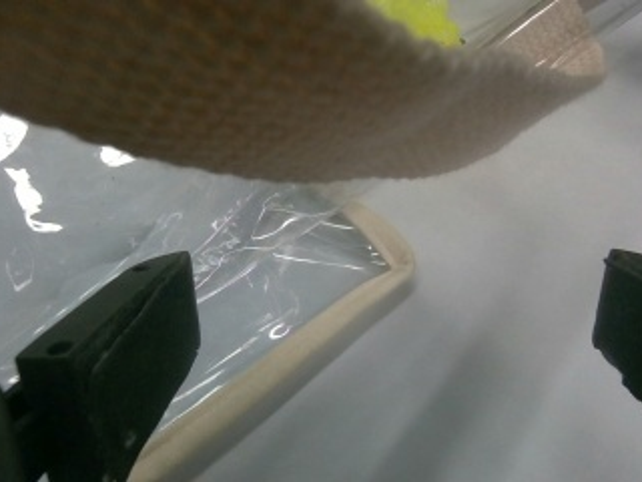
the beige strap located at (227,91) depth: 3.4 centimetres
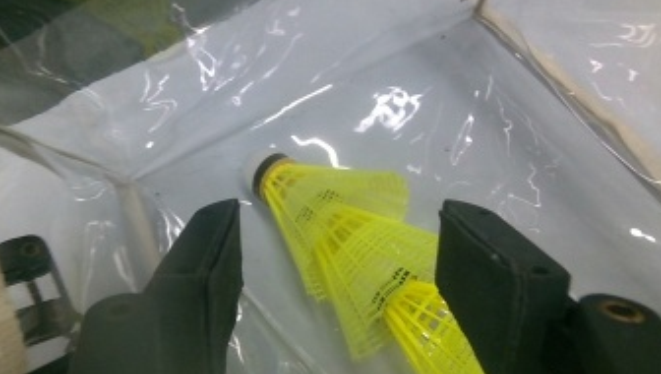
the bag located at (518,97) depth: 24.6 centimetres
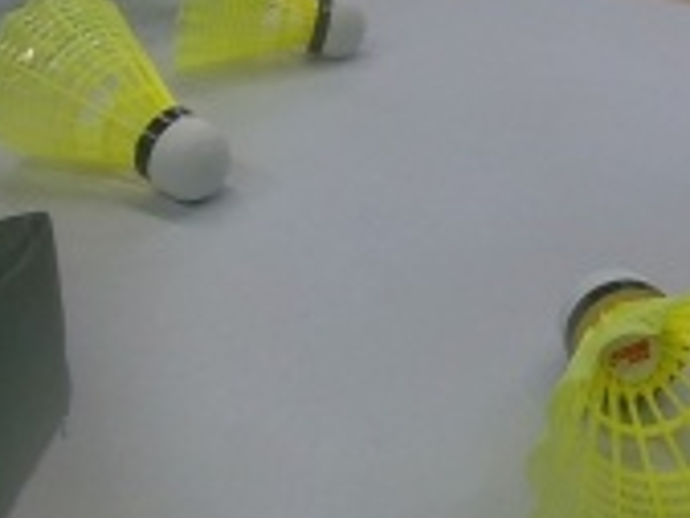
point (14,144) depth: 29.6 centimetres
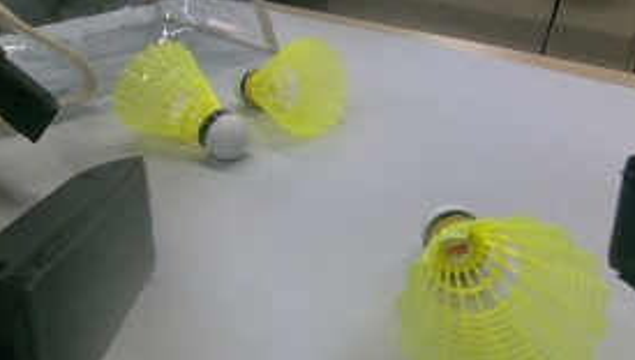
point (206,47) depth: 48.5 centimetres
